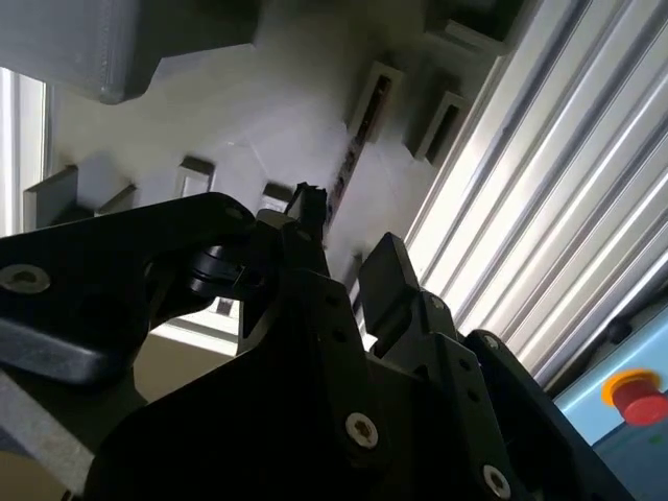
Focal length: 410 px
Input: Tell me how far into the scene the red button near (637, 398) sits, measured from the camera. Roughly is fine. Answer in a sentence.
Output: I'd estimate 26 centimetres.
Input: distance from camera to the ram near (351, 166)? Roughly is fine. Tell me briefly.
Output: Estimated at 21 centimetres.
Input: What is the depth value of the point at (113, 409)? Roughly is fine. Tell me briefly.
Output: Maybe 6 centimetres.
